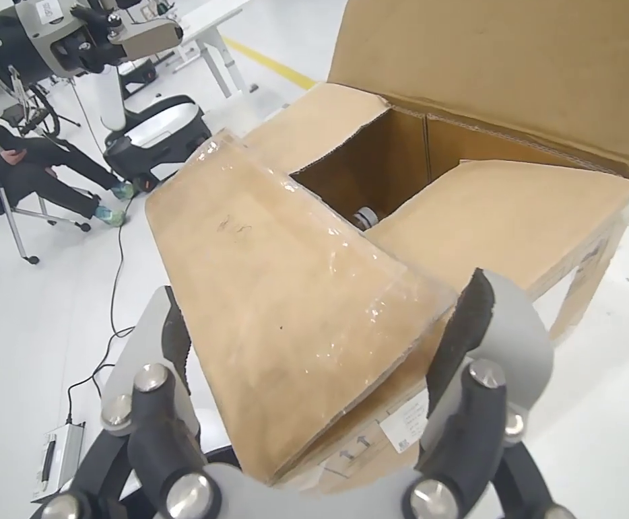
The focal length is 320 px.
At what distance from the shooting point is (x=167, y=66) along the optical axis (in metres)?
4.066

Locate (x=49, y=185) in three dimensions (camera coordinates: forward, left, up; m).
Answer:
(1.880, 1.566, 0.434)

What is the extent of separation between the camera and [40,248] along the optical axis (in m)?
2.298

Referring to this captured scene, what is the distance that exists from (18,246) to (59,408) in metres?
1.440

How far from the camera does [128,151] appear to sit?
194.5 centimetres

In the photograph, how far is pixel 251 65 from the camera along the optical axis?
2964 mm

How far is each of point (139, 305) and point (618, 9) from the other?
170.1 cm

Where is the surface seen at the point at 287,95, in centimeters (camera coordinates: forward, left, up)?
(230.0, 20.8, 112.8)

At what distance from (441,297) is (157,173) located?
236.8 centimetres

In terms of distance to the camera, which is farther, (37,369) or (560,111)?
(37,369)

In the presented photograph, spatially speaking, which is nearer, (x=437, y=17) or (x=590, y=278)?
(x=590, y=278)

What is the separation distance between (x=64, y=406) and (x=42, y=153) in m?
1.455

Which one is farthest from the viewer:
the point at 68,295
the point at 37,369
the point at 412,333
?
the point at 68,295

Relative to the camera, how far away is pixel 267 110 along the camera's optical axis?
227.4cm

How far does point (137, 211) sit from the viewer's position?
2.107 meters

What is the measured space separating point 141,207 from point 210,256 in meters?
2.210

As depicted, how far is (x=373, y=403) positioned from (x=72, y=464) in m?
1.407

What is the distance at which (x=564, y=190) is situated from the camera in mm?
166

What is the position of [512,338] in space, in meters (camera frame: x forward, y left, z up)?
(0.079, -0.050, -0.020)

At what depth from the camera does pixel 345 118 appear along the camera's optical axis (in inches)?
11.25

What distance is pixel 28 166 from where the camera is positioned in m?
1.800

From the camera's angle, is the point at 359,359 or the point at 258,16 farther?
the point at 258,16

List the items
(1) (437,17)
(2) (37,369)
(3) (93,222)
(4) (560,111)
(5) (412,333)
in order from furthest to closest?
1. (3) (93,222)
2. (2) (37,369)
3. (1) (437,17)
4. (4) (560,111)
5. (5) (412,333)
